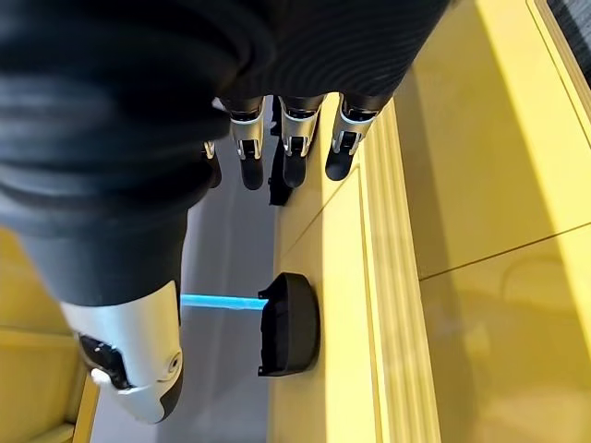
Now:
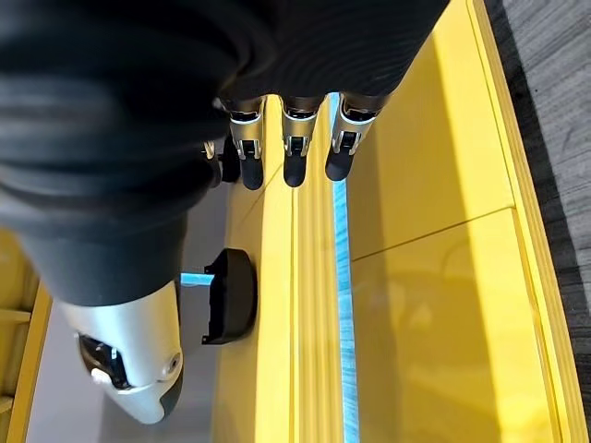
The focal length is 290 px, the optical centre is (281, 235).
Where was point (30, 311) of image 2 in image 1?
hidden
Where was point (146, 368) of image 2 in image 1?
on the gripper
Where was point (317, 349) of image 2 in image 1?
[408, 389]
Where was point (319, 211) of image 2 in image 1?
[395, 227]
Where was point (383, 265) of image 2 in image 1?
[450, 285]
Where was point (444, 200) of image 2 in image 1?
[524, 210]
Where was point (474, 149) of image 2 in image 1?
[556, 150]
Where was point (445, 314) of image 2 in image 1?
[537, 342]
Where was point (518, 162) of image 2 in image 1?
out of view
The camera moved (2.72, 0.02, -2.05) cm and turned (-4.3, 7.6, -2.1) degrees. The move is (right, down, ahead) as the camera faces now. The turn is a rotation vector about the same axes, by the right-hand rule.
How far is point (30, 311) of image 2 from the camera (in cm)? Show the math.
Same point in image 1: hidden, so can't triangulate
Depth by eye ≈ 57.5 cm
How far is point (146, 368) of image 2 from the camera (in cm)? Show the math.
Same point in image 1: it moves with the camera, so can't triangulate
Depth by eye ≈ 7.8 cm
